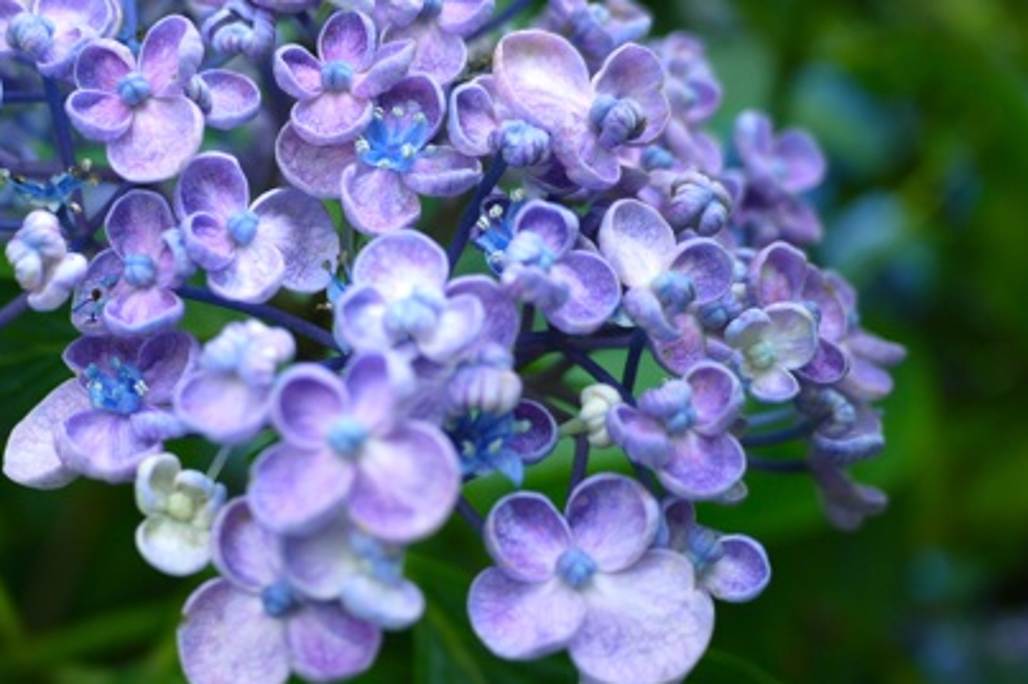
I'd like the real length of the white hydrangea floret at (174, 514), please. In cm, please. about 1.5 cm
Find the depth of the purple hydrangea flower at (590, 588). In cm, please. about 28.5 cm
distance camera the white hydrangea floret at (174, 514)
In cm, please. about 28.4 cm
